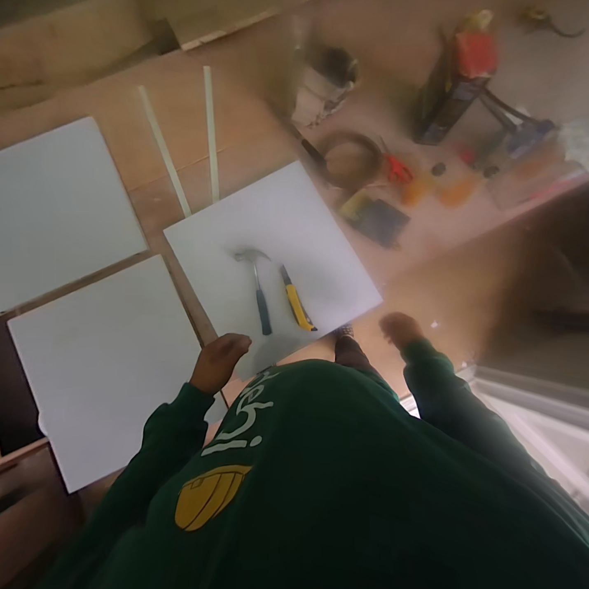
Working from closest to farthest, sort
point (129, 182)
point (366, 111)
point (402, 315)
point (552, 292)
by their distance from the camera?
point (402, 315), point (129, 182), point (366, 111), point (552, 292)

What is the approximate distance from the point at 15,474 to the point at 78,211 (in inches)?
46.66

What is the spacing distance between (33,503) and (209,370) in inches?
55.39

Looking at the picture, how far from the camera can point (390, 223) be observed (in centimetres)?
78.8

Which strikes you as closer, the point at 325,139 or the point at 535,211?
the point at 325,139

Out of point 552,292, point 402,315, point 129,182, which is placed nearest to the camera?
point 402,315

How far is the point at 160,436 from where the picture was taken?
433 millimetres

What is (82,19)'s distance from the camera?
115.9 cm

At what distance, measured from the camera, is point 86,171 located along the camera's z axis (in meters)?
0.92

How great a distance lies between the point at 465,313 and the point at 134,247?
5.230 feet

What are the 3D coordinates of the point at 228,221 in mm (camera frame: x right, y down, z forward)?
(-184, -204, 746)

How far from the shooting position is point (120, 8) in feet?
3.82

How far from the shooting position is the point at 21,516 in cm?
110.7

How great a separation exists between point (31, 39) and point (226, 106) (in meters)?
1.03

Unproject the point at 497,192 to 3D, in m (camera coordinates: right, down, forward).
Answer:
(0.614, -0.310, 0.811)

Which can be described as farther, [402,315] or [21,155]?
[21,155]

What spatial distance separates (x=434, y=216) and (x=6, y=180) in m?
1.30

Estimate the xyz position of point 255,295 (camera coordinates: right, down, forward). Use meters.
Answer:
(-0.112, 0.002, 0.776)

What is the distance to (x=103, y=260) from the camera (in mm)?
1033

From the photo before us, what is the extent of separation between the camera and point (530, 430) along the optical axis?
4.066ft

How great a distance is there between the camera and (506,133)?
2.729ft

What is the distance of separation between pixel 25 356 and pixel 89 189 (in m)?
0.58

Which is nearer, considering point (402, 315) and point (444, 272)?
point (402, 315)
